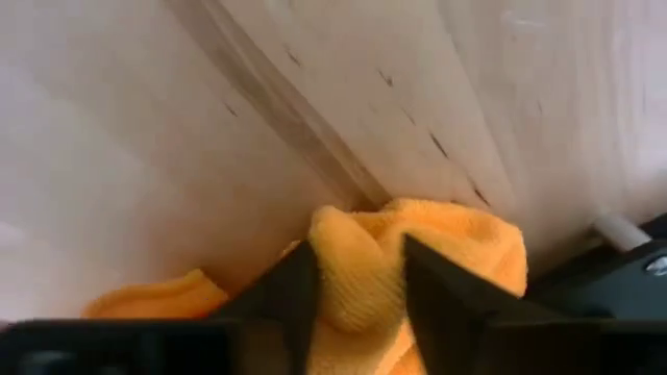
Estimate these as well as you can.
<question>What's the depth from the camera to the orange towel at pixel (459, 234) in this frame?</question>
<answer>11.3 cm or so.</answer>
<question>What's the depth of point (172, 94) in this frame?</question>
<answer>8.4 cm or so.</answer>
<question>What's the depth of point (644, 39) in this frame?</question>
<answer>9.7 cm or so.</answer>
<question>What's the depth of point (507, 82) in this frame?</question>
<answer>9.8 cm or so.</answer>
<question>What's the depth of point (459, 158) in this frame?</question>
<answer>11.1 cm or so.</answer>
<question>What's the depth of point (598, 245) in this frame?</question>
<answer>15.1 cm or so.</answer>
